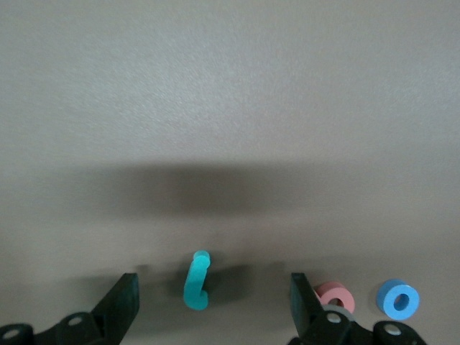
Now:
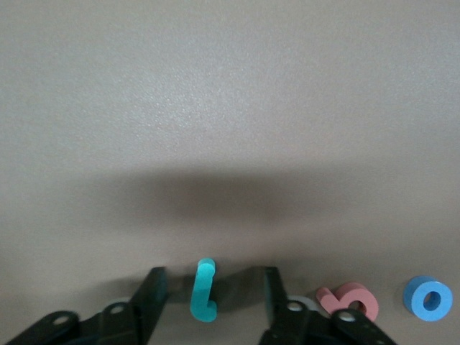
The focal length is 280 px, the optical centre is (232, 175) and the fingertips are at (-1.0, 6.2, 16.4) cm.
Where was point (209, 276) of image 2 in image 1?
[204, 267]
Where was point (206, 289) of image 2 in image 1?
[200, 280]
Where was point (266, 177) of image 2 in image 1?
[264, 178]
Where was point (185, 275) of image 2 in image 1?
[179, 266]
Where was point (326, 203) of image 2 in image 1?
[317, 201]
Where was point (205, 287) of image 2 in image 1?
[199, 278]
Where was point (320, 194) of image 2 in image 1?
[313, 196]
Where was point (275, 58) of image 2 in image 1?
[283, 69]
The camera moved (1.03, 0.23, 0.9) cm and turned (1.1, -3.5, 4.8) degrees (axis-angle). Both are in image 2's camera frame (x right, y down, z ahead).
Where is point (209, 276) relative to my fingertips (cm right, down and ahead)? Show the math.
Match in image 1: (204, 267)
Lens distortion: small
Corrected for the turn = (204, 267) rotated by (-1.1, 3.5, -4.8) degrees = (229, 274)
Parallax in x = 229 - 209 = 20 px
Pixels from centre = 229 - 232 = -3 px
Depth = (focal length * move right - pixels from centre * move ahead) / parallax = (280 * 1.03 - (-3) * 0.9) / 20 = (288.4 - (-2.7)) / 20 = 291.1 / 20 = 14.6 cm
Right of the camera = (x - centre x) * depth / focal length = (209 - 232) * 14.6 / 280 = -1.2 cm
Down from the camera = (y - centre y) * depth / focal length = (276 - 175) * 14.6 / 280 = 5.3 cm
Offset = (right, down, depth) - fingertips = (-1.2, 5.3, 14.6) - (-1.0, 6.2, 16.4) = (-0.2, -0.9, -1.8) cm
Between the fingers? maybe
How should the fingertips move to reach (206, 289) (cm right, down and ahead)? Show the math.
Match in image 1: (200, 280)
Lens distortion: small
Corrected for the turn = (200, 280) rotated by (-1.1, 3.5, -4.8) degrees = (226, 287)
Parallax in x = 226 - 206 = 20 px
Pixels from centre = 226 - 232 = -6 px
Depth = (focal length * move right - pixels from centre * move ahead) / parallax = (280 * 1.03 - (-6) * 0.9) / 20 = (288.4 - (-5.4)) / 20 = 293.8 / 20 = 14.7 cm
Right of the camera = (x - centre x) * depth / focal length = (206 - 232) * 14.7 / 280 = -1.4 cm
Down from the camera = (y - centre y) * depth / focal length = (289 - 175) * 14.7 / 280 = 6.0 cm
Offset = (right, down, depth) - fingertips = (-1.4, 6.0, 14.7) - (-1.0, 6.2, 16.4) = (-0.4, -0.2, -1.7) cm
Between the fingers? yes
